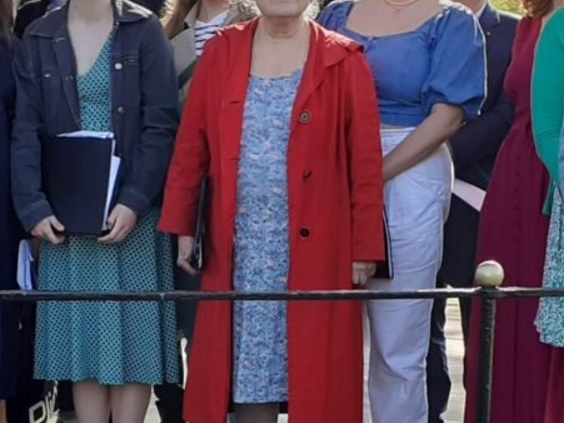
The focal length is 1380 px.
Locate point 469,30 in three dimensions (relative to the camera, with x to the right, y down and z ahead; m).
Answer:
(0.63, -0.61, 4.67)

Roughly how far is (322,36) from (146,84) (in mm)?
664

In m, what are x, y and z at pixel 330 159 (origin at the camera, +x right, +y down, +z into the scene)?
(0.15, -0.16, 4.40)

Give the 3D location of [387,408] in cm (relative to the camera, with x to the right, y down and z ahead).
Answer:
(35, 67, 468)

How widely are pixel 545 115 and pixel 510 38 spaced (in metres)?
1.69

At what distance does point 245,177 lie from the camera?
14.6 ft

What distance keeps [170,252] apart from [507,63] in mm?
1552

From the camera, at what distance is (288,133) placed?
441cm

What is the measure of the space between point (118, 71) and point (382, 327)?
1.25m

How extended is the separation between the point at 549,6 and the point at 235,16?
1.09 meters

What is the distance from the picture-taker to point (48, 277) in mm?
4724

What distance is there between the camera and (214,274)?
4484 mm

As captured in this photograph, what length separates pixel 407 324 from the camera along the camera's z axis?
4619 millimetres

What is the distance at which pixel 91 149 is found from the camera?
463 centimetres

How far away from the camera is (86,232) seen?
4613 mm

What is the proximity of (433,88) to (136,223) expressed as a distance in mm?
1103

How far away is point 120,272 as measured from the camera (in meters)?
4.74

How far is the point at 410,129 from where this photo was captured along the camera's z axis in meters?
4.67
